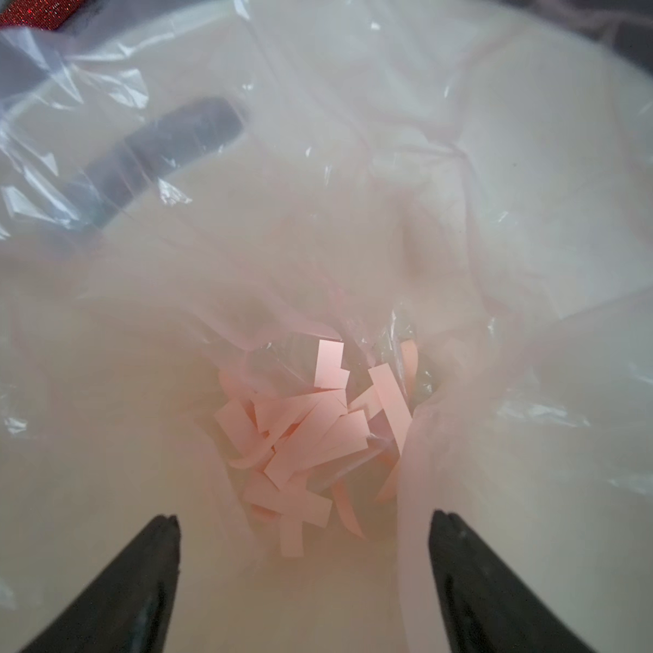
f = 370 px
**Question:** How far is the narrow pink sticky note @ column 396, row 411 from me, looking through this camera?
**Answer:** The narrow pink sticky note @ column 396, row 411 sits about 0.294 m away.

**Question:** L/R offset to the narrow pink sticky note @ column 396, row 411 from the tips?
**Answer:** From here, 0.070 m to the right.

